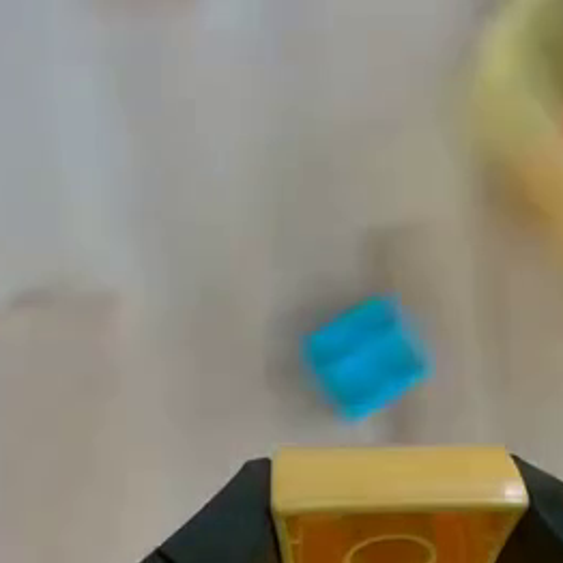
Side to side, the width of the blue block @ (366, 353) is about 4 centimeters.
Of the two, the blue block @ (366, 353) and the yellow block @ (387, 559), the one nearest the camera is the yellow block.
